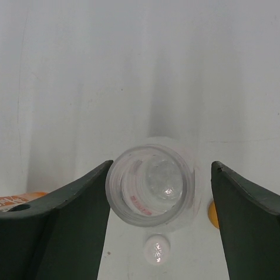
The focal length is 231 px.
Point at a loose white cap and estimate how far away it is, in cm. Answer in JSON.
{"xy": [158, 249], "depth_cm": 28.4}
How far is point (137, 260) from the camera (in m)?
0.285
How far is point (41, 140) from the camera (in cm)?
31.8
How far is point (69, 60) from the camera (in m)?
0.333
